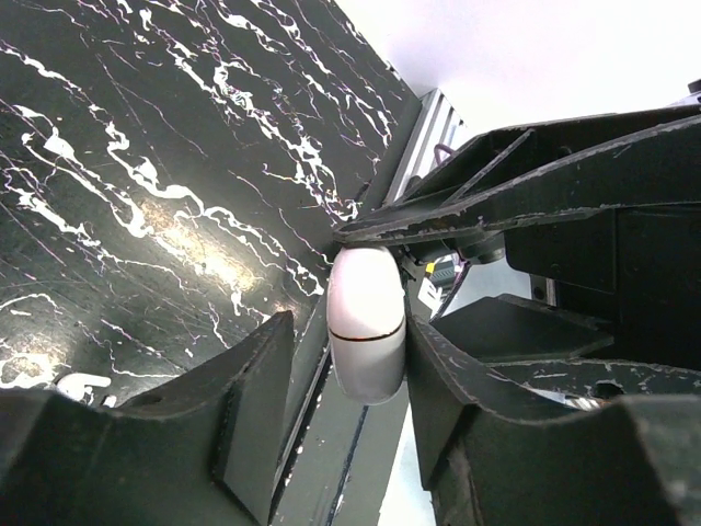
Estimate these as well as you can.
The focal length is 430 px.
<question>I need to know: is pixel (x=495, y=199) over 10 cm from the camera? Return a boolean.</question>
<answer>True</answer>
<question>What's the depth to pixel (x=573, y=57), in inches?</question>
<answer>Roughly 24.7 in</answer>
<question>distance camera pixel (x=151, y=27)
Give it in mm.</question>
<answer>Roughly 385 mm</answer>
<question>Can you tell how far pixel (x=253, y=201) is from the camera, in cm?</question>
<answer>Roughly 41.7 cm</answer>
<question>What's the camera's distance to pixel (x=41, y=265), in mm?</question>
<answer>Roughly 288 mm</answer>
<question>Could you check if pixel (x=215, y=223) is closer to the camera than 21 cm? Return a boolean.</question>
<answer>False</answer>
